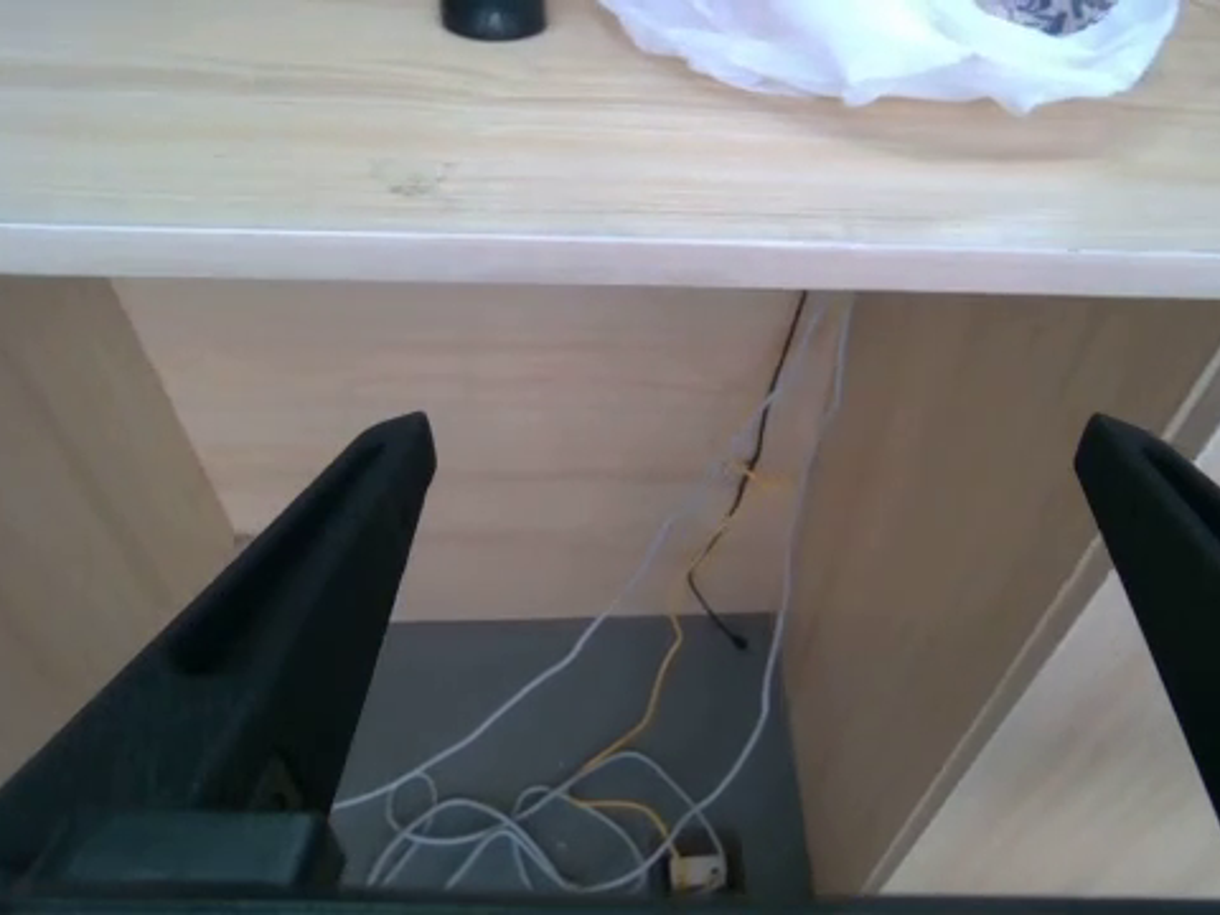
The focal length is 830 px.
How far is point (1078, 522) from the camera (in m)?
0.456
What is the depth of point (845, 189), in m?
0.318
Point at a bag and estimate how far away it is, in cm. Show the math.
Position in the image: (1020, 52)
Edge pixels: (679, 57), (1152, 57)
Span in the image = 1152 - 679 = 473 px
True span ≈ 20.1 cm
Distance from the camera = focal length · true span / span in the image = 830 · 20.1 / 473 = 35.3 cm
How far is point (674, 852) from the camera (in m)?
1.040
